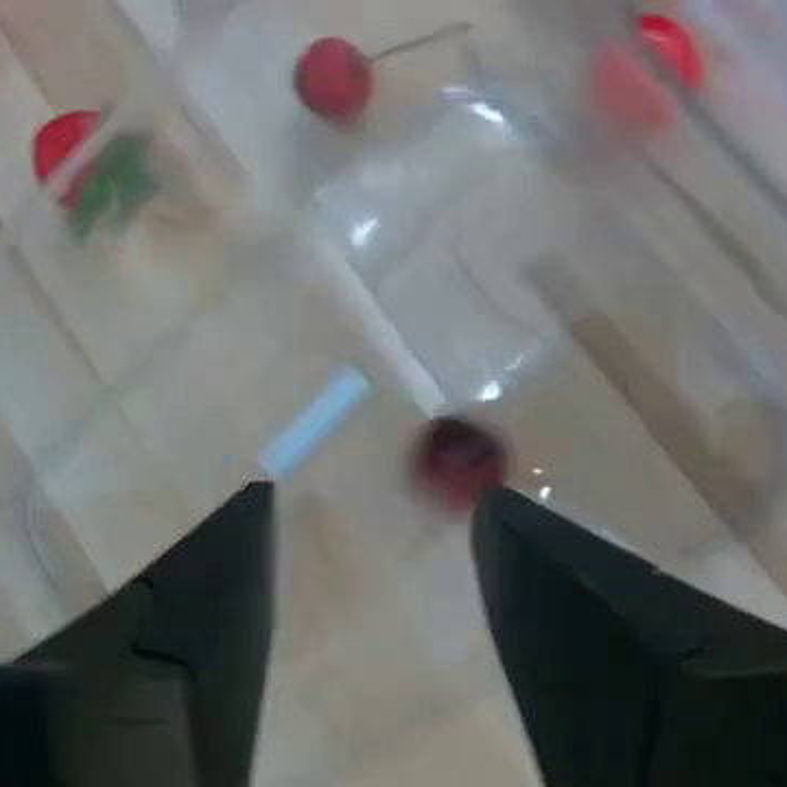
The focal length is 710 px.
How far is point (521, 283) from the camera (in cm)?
19.8
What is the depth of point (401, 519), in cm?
21.4
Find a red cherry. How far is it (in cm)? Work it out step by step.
Pixel: (335, 66)
Edge pixels: (297, 61), (368, 96)
Size in the image = sqrt((368 - 297)^2 + (96 - 61)^2) = 79 px
Real size ≈ 2.3 cm
Distance from the camera = focal length * real size / size in the image = 710 * 2.3 / 79 = 20.7 cm
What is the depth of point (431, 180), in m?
0.207
